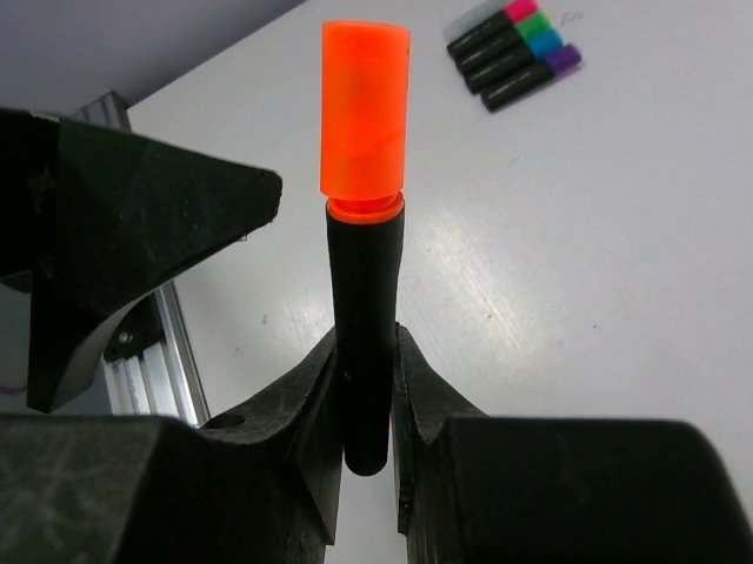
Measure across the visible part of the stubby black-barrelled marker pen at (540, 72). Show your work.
Actual size ~ 10.5 cm
Endpoints: (483, 103), (578, 52)
Size in the image = sqrt((578 - 483)**2 + (103 - 52)**2) = 108 px
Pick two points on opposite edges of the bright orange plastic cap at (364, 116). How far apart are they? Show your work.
Actual size ~ 1.5 cm
Endpoints: (323, 116), (406, 117)
Size in the image = sqrt((406 - 323)**2 + (117 - 116)**2) = 83 px
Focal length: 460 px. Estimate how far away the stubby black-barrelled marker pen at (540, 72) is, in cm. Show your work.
Depth = focal length * actual size / size in the image = 460 * 10.5 / 108 = 44.7 cm
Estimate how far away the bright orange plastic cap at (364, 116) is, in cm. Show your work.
Depth = focal length * actual size / size in the image = 460 * 1.5 / 83 = 8.3 cm
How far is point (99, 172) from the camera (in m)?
0.126
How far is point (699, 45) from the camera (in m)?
0.453
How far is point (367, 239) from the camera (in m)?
0.092
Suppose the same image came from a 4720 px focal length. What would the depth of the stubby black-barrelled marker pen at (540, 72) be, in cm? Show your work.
Depth = focal length * actual size / size in the image = 4720 * 10.5 / 108 = 458.9 cm
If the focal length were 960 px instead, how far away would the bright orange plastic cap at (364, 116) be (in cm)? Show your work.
Depth = focal length * actual size / size in the image = 960 * 1.5 / 83 = 17.3 cm
